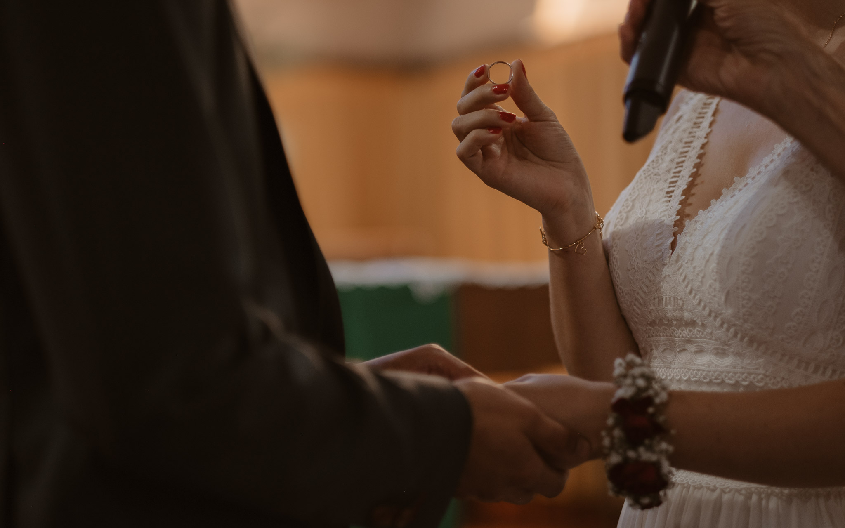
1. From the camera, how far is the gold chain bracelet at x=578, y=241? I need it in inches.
35.2 inches
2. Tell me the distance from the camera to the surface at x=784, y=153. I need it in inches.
32.4 inches
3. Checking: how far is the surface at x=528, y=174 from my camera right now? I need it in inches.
34.2 inches
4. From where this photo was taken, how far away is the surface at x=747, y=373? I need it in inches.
32.4 inches
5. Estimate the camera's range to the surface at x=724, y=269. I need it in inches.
32.2 inches
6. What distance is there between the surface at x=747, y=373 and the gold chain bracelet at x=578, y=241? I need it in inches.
7.6 inches
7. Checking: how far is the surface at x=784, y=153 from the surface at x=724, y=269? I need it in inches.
4.6 inches
